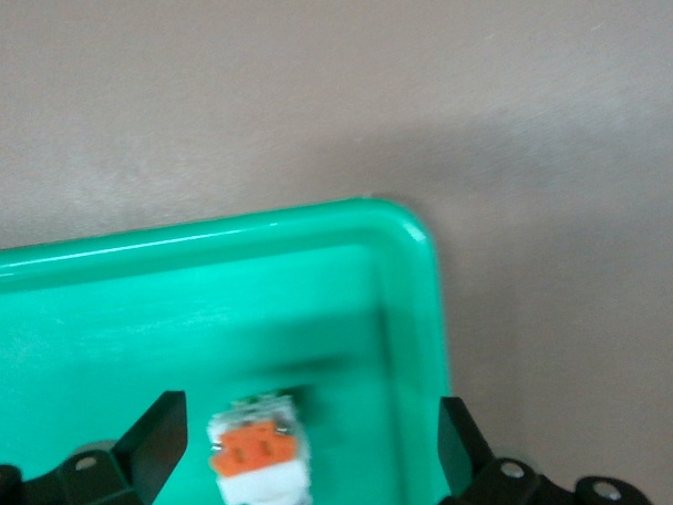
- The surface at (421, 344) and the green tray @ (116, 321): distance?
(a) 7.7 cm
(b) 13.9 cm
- b
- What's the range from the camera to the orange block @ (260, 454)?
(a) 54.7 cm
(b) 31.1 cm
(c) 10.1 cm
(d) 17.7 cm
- d
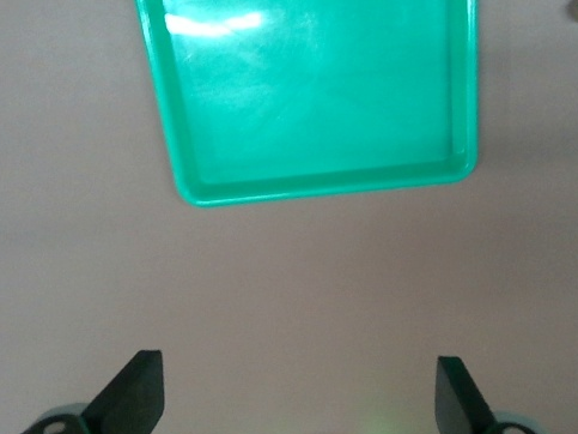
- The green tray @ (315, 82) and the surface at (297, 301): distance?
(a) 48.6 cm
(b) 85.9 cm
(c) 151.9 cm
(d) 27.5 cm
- d
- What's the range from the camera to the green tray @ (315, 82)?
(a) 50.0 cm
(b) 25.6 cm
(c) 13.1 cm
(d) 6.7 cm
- a
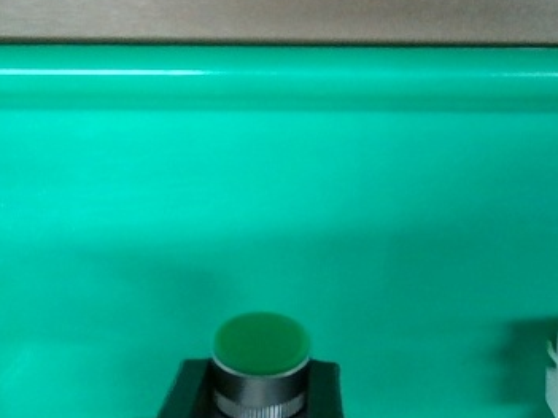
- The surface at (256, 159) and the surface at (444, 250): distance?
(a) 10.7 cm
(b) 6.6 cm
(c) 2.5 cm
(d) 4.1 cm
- b
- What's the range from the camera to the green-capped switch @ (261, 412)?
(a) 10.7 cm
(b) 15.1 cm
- b
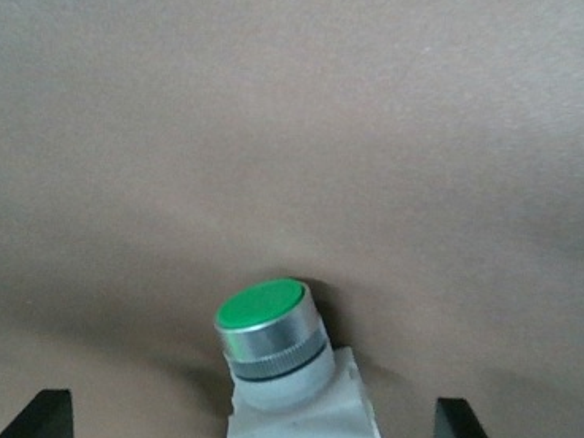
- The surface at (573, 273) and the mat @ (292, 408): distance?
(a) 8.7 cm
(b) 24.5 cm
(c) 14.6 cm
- a
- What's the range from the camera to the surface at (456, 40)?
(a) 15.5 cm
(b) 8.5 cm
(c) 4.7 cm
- a
